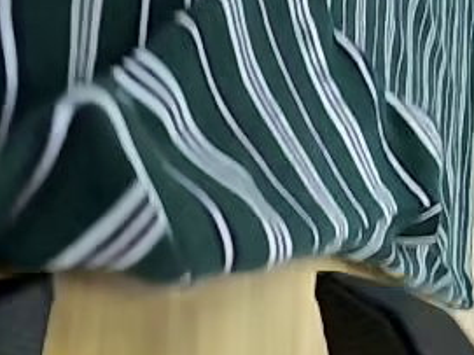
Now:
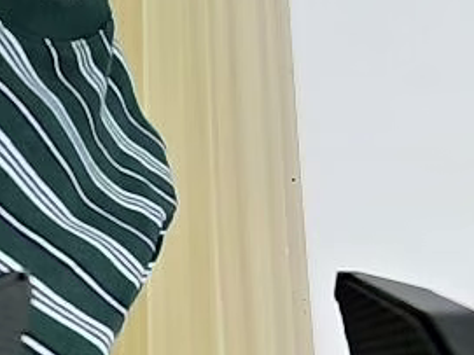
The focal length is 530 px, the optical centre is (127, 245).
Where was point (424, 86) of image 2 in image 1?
out of view
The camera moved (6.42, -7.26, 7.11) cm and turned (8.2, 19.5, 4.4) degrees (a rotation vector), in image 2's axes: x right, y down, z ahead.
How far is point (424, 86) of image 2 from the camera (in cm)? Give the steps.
Same point in image 1: out of view, so can't triangulate
Estimated depth ≈ 66.7 cm
